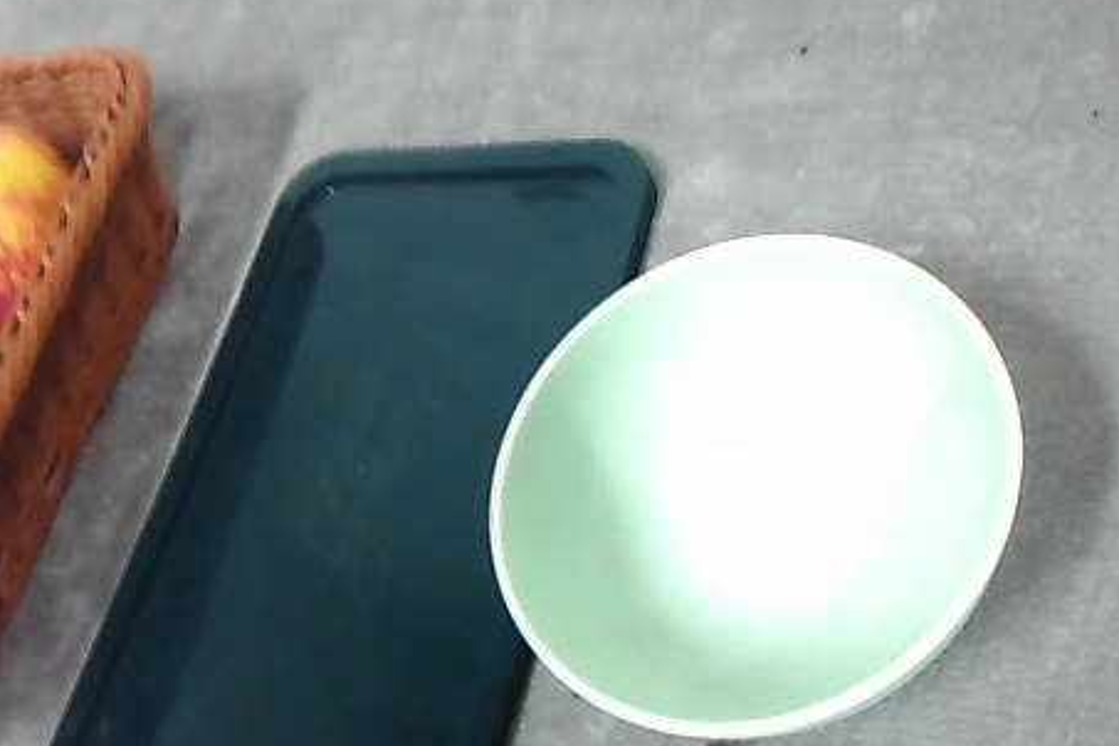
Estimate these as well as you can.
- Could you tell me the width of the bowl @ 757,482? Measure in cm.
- Roughly 13.6 centimetres.
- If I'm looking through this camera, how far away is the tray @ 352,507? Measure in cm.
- The camera is 37.9 centimetres from the tray @ 352,507.
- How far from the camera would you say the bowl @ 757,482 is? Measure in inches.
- Maybe 13.4 inches.
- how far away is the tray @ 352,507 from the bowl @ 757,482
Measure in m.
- The distance is about 0.141 metres.
